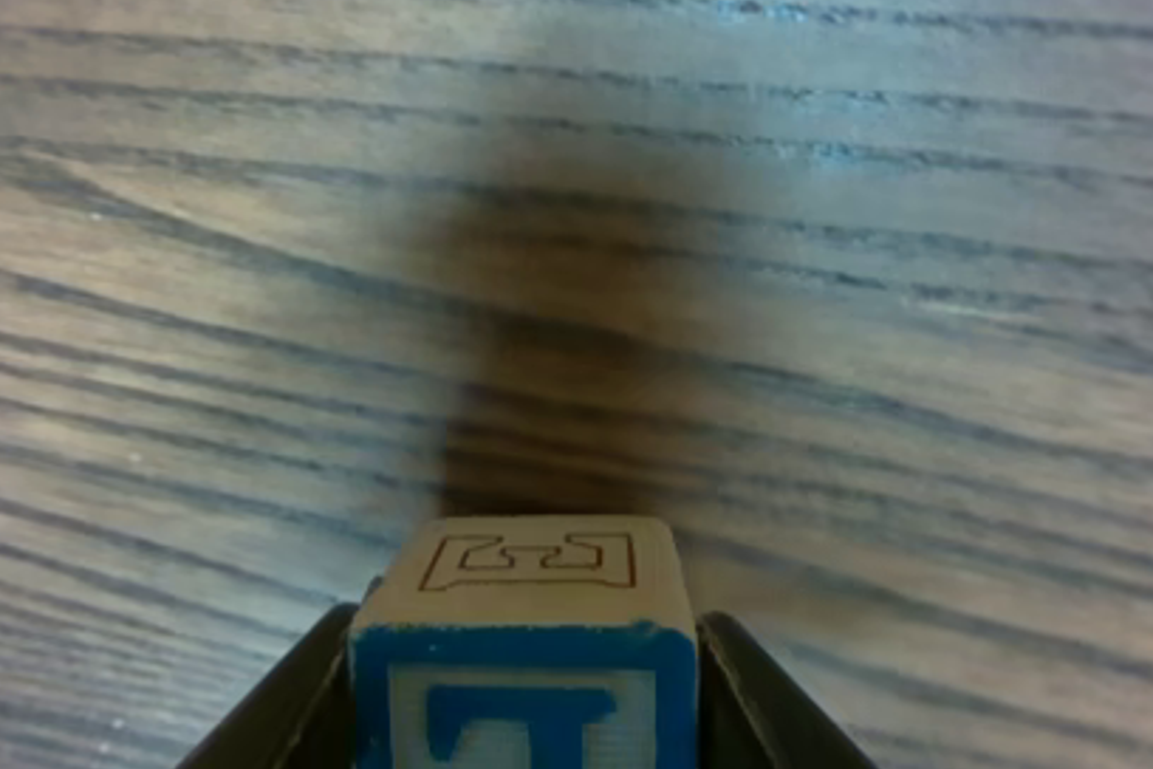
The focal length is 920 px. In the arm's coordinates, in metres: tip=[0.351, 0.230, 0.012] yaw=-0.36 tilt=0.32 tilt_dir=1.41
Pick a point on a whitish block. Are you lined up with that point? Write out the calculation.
Whitish block: at (521, 634)
Where the gripper would land: (526, 660)
Error right in the image ≈ 0.001 m
Error up in the image ≈ 0.010 m
Image right, in the arm's axes = (cos(yaw), sin(yaw)) = (cos(-0.36), sin(-0.36)) = (0.936, -0.352)
Image up, in the arm's axes = (-sin(yaw), cos(yaw)) = (0.352, 0.936)
Move = error right * image right + error up * image up = 0.001 * (0.936, -0.352) + 0.010 * (0.352, 0.936) = (0.004, 0.009) m
Goal = tip + move = (0.351, 0.230) + (0.004, 0.009) = (0.355, 0.239) m
Length of the move = sqrt(0.004^2 + 0.009^2) = 0.010 m
Lined up (within 0.02 m)? 0.010 < 0.02, so yes
